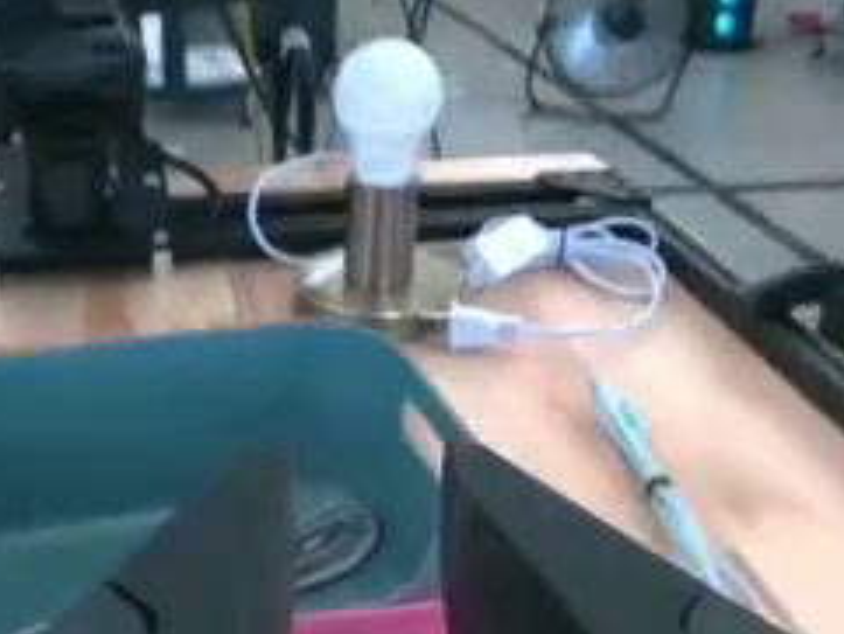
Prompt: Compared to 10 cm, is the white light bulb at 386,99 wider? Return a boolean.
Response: False

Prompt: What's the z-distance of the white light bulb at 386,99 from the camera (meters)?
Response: ~0.583 m.

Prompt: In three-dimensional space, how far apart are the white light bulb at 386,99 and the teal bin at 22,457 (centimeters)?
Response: ~26.2 cm.

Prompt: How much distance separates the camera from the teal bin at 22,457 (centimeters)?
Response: ~45.2 cm.

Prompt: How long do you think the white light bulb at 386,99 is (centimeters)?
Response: ~7.6 cm.

